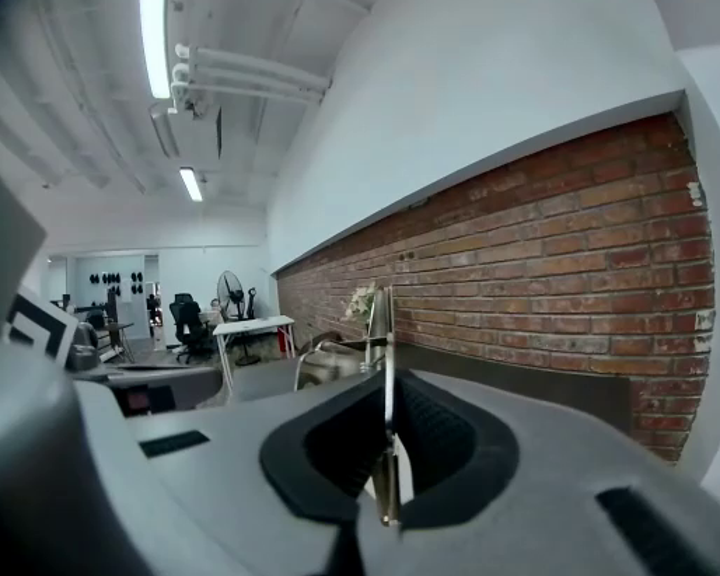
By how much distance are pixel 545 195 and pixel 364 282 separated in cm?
110.4

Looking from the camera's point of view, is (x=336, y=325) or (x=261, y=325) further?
(x=261, y=325)

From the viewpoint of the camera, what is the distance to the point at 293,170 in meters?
2.362

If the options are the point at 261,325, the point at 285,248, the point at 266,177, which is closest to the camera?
the point at 261,325

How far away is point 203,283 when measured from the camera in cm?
415.5

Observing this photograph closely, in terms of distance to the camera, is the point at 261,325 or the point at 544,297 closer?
the point at 544,297

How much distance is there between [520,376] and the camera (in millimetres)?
513

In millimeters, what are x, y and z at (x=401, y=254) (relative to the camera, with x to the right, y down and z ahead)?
(208, -170, 1044)

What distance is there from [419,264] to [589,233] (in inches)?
26.45

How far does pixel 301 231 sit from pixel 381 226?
1209 millimetres

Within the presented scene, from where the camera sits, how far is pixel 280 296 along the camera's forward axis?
4525 millimetres

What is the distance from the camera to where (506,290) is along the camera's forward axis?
23.52 inches

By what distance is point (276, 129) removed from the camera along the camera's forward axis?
2.232m

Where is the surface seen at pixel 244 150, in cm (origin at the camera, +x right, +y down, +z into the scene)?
(-178.9, -196.4, 263.0)

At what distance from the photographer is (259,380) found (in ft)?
2.615

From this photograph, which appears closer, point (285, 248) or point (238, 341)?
point (285, 248)

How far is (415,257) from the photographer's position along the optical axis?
3.142ft

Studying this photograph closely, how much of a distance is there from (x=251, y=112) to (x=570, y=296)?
3.175m

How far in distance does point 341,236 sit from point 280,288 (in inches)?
133.85

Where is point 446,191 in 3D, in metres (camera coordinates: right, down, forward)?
(0.342, -0.390, 0.749)

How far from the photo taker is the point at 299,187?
7.020 feet

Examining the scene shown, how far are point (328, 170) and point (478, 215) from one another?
3.919 ft

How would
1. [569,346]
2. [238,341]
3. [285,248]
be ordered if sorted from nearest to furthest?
[569,346] → [285,248] → [238,341]
